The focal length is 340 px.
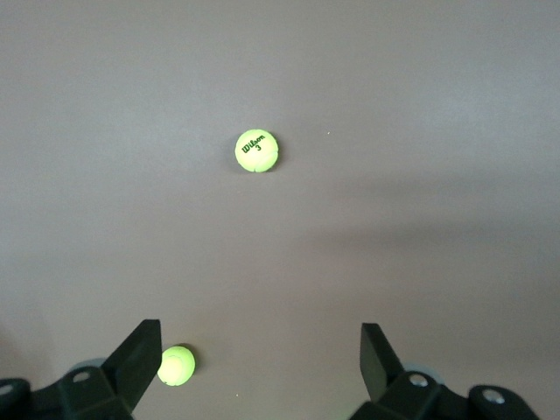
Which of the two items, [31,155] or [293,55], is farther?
[31,155]

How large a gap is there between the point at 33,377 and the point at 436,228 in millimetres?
831

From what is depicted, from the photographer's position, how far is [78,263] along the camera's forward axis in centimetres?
62.9

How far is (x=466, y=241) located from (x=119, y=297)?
25.46 inches

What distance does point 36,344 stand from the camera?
0.662 m

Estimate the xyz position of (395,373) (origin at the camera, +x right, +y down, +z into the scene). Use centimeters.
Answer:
(3.8, 5.4, 11.4)

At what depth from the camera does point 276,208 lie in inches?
23.58

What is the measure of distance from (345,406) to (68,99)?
29.99 inches

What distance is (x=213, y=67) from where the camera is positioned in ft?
1.840

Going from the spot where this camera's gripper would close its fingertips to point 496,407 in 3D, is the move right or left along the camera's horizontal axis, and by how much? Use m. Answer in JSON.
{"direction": "right", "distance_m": 0.068}

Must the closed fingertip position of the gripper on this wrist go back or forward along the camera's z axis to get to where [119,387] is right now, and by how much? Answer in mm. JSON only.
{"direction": "back", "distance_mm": 47}

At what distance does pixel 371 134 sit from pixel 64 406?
1.818 feet

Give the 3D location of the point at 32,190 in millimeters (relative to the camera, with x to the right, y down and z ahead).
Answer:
(-452, -42, 607)

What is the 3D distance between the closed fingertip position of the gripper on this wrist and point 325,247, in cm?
45.2

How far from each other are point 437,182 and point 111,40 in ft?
1.963

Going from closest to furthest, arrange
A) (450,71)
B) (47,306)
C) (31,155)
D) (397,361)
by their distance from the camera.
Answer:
1. (397,361)
2. (450,71)
3. (31,155)
4. (47,306)

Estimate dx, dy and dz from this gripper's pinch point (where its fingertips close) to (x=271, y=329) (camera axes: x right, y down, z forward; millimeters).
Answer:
(-11, 156, 475)

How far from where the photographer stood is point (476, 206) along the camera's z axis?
586 millimetres

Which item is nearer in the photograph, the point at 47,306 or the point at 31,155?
the point at 31,155

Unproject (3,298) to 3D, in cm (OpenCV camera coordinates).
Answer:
(-53.8, 16.4, 64.7)

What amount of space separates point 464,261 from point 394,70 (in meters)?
0.354

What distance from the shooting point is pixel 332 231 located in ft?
1.977

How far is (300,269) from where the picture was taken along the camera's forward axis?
0.616 meters

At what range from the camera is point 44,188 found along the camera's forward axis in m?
0.606

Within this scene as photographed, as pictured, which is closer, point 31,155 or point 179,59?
point 179,59

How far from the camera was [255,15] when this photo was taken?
1.787ft

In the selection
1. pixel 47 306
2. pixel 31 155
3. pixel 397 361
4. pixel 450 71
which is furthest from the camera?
pixel 47 306
